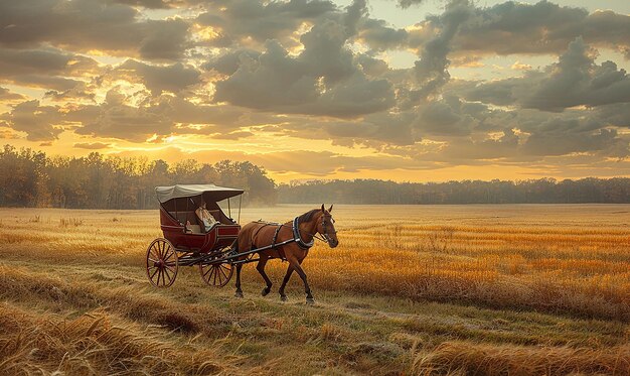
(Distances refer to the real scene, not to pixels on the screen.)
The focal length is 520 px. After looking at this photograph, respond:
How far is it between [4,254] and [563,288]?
23.7 m

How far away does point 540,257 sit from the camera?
84.4 feet

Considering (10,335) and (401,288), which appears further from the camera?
(401,288)

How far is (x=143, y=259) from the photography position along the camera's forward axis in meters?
22.0

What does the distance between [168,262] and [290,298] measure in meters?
4.04

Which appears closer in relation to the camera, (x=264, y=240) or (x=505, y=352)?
(x=505, y=352)

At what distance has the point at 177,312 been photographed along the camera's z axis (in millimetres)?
11062

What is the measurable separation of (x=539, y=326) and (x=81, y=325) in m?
9.69

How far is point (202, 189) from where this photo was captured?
651 inches

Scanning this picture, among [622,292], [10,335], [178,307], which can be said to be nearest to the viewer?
[10,335]

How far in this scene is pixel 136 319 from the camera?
10945mm

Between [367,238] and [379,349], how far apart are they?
25.5 metres

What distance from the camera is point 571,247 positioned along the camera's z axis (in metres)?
30.4

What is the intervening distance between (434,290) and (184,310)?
23.0 feet

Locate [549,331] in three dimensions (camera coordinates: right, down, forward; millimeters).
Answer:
(5131, 3120, 11398)

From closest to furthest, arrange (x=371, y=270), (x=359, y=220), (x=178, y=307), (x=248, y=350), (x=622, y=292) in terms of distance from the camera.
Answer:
(x=248, y=350) < (x=178, y=307) < (x=622, y=292) < (x=371, y=270) < (x=359, y=220)

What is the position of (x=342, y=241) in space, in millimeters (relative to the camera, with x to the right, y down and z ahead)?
(1681, 3239, 31703)

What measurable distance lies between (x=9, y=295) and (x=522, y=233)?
127ft

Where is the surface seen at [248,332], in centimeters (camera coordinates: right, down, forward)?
(-132, 283, 1027)

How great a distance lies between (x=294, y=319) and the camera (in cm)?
1146

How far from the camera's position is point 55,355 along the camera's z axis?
23.6 ft

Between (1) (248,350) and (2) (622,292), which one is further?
(2) (622,292)

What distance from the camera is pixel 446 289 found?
1466 centimetres
